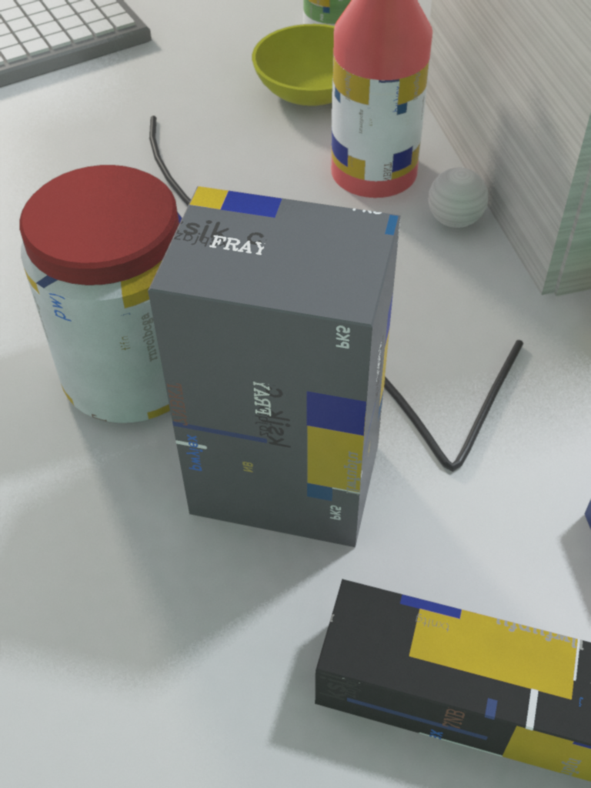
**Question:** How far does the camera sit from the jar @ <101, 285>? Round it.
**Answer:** about 46 centimetres

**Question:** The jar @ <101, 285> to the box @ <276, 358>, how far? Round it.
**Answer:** about 12 centimetres

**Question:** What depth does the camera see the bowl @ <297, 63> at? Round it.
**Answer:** about 76 centimetres

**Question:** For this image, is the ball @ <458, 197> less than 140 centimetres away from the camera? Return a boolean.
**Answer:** true

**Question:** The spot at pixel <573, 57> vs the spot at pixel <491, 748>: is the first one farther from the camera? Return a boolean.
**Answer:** true

